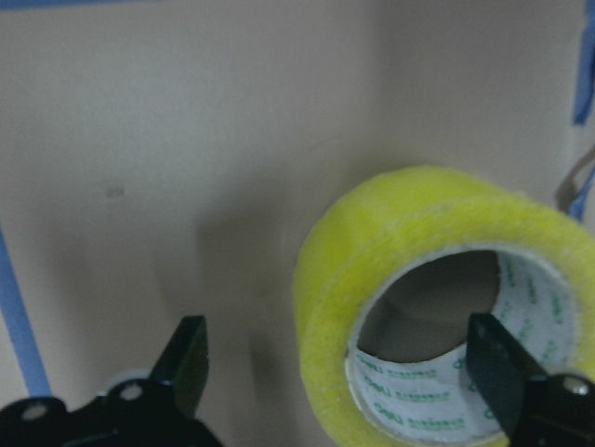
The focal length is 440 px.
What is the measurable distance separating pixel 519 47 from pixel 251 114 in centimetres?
10.5

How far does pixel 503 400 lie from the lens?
11.8cm

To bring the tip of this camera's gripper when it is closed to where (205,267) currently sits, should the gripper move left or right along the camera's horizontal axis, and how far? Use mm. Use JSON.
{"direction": "left", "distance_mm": 53}

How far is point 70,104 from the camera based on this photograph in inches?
6.16

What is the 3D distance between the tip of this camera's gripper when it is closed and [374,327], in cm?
4.4

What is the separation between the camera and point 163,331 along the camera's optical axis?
188 mm

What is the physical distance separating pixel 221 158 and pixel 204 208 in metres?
0.021

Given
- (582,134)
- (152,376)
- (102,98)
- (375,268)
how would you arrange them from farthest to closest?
(582,134)
(102,98)
(375,268)
(152,376)

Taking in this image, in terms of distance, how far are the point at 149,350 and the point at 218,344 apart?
1.18 inches

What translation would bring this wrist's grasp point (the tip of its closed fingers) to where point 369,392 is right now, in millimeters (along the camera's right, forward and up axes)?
(13, 8, -27)

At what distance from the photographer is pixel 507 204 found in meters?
0.133

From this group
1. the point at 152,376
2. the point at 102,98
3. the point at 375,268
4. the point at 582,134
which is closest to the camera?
the point at 152,376

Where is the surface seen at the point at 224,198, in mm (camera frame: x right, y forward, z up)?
(-32, 173, 9)

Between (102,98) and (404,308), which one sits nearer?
(102,98)

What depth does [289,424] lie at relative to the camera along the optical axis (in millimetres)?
210

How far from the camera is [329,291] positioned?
0.133 meters

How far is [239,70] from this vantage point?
15.8cm

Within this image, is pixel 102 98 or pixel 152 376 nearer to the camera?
pixel 152 376

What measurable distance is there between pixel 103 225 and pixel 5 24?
0.076m

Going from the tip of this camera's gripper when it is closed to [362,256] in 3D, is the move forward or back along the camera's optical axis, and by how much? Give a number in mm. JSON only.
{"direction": "back", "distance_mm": 28}

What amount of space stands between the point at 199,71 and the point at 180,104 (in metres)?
0.014

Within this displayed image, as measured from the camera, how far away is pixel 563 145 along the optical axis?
0.179m

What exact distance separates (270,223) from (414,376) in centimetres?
9.6

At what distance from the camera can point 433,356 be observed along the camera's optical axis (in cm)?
20.6

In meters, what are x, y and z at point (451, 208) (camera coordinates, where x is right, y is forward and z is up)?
(0.044, 0.131, 0.004)

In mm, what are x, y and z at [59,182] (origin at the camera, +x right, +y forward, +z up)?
(-93, 165, 15)

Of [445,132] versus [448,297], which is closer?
[445,132]
